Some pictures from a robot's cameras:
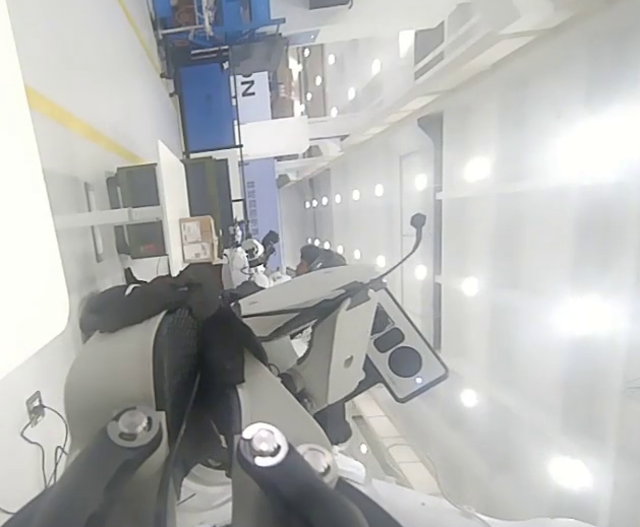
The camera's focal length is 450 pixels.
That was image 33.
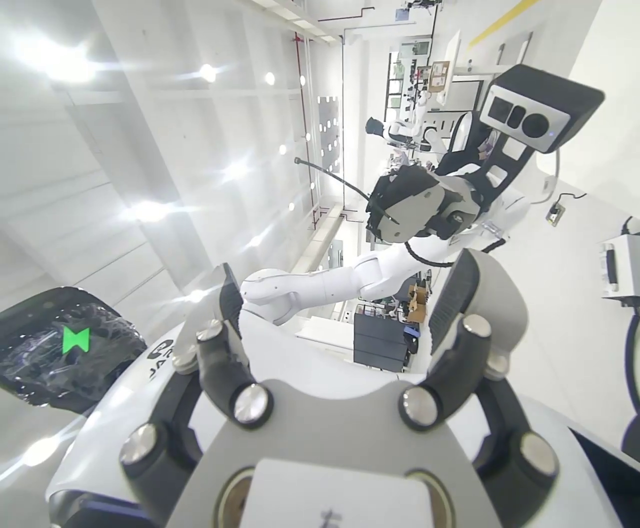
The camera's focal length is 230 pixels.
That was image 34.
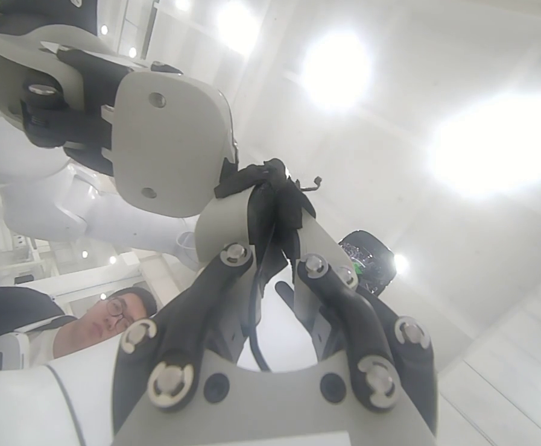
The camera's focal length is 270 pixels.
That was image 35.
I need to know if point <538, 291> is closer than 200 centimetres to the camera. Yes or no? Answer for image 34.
yes
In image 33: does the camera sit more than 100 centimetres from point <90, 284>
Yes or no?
yes
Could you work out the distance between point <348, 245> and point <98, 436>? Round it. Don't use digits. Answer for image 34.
six hundred ninety-six centimetres
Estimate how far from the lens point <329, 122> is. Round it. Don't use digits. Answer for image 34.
six hundred eighty-seven centimetres
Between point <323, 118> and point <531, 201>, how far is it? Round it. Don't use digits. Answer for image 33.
two hundred eighty-nine centimetres
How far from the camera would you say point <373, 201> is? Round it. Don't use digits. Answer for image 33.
six hundred ninety-four centimetres
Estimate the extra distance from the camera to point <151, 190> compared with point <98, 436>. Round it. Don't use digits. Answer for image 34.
three hundred fifty-three centimetres
